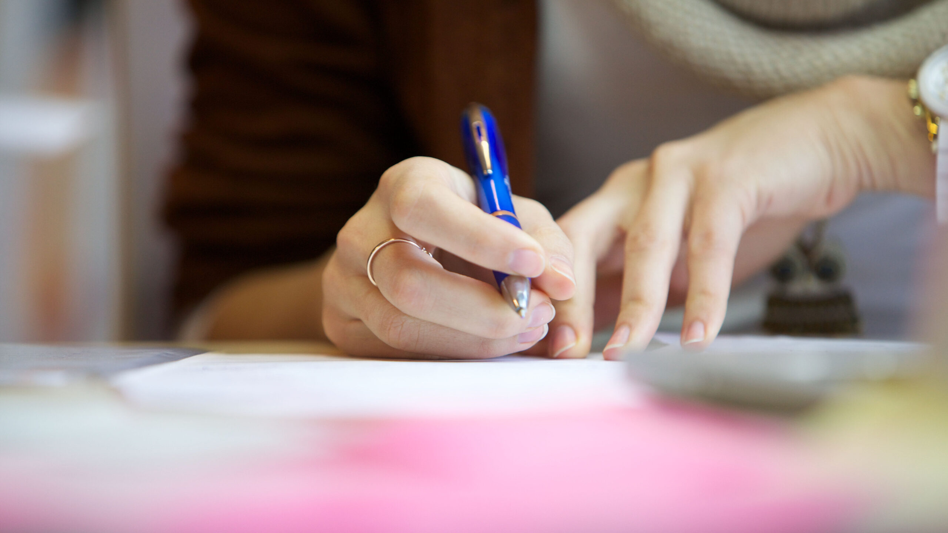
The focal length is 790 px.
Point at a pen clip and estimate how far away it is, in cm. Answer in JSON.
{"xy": [481, 137], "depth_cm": 30.1}
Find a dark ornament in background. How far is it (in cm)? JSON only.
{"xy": [811, 290], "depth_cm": 43.2}
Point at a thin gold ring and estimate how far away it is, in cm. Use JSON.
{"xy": [385, 245], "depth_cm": 27.5}
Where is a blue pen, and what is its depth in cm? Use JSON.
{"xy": [493, 189], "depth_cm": 28.8}
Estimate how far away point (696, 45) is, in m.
0.393
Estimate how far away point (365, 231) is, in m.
0.283
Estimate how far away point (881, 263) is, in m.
0.478
